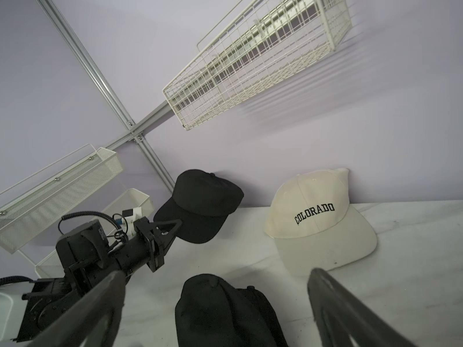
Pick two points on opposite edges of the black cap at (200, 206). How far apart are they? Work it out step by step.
True size ~ 15.4 cm
Edges: (173, 190), (224, 221)
Apparent size = sqrt((224 - 173)**2 + (221 - 190)**2) = 60 px
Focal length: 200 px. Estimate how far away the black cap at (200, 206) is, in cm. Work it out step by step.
Distance = focal length * true size / apparent size = 200 * 15.4 / 60 = 51.3 cm
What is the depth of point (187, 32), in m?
0.45
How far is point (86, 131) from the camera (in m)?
0.70
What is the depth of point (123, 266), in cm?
35.8
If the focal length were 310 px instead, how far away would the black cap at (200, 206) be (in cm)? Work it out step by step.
Distance = focal length * true size / apparent size = 310 * 15.4 / 60 = 79.6 cm
